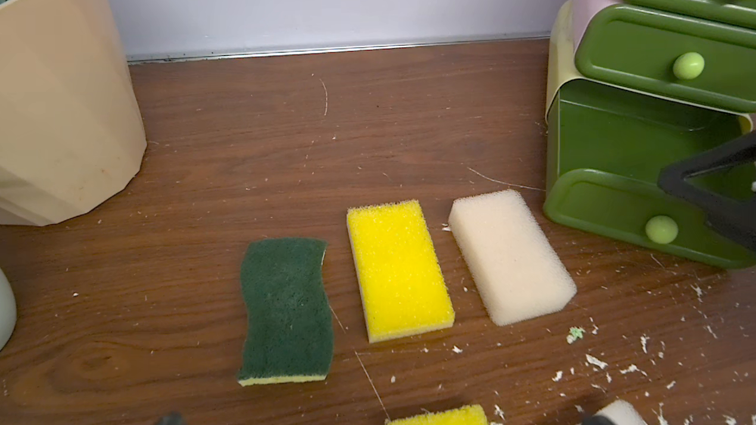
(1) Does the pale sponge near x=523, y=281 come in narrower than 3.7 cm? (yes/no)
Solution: no
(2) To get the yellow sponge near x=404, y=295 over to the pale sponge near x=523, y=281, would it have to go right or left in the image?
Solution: right
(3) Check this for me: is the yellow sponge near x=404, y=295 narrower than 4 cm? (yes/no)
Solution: no
